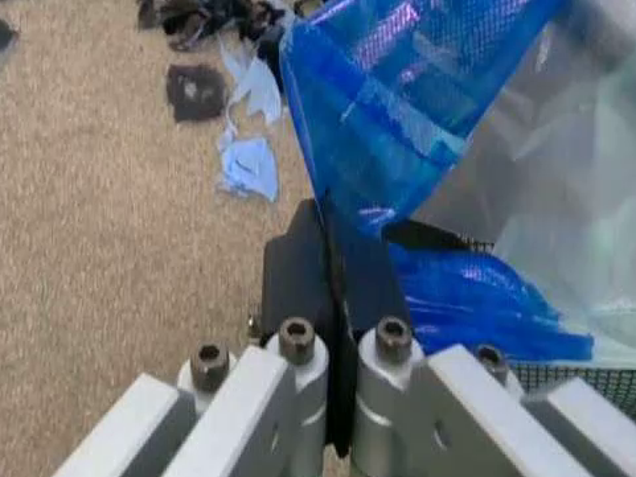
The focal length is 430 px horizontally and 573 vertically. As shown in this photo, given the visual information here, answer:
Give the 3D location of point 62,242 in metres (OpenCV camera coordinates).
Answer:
(-0.200, 0.003, 0.318)

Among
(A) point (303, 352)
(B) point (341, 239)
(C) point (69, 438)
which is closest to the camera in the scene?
(A) point (303, 352)

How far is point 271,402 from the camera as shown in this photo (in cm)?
7.3

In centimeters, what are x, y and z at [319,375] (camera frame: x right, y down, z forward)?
(0.0, 2.0, 8.5)

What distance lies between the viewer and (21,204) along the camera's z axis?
31.9cm

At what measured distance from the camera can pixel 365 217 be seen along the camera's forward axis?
0.13 metres

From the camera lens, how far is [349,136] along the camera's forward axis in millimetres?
121

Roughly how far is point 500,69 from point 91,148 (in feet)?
1.14

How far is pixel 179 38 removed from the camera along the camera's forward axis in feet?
1.45

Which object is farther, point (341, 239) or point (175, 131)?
point (175, 131)

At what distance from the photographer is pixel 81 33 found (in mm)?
406

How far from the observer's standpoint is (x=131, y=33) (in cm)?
42.7

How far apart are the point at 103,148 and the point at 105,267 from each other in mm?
90

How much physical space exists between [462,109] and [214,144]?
0.32 metres

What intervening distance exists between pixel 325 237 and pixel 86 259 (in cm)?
27.3

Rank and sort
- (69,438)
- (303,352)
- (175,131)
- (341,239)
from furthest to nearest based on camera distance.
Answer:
(175,131) > (69,438) > (341,239) > (303,352)

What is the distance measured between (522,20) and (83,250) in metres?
0.32

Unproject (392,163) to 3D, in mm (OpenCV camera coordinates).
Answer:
(21, -16, 123)

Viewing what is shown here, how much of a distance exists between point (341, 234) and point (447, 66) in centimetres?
4.4

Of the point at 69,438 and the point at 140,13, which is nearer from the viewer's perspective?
the point at 69,438

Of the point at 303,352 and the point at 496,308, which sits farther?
the point at 496,308

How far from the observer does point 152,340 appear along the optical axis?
31.3 cm

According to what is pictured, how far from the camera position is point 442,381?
75 mm
